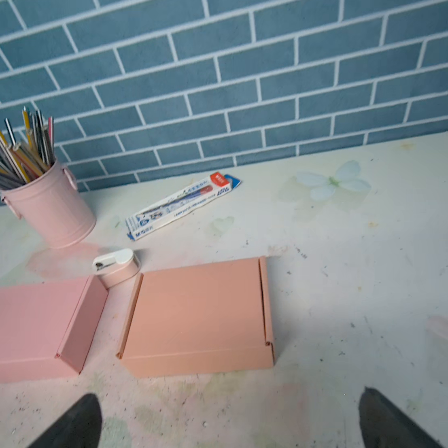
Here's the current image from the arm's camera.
**Do you have the closed orange paper box in sight? Return a boolean.**
true

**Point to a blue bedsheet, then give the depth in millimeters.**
not found

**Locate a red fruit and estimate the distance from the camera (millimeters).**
can't see any red fruit

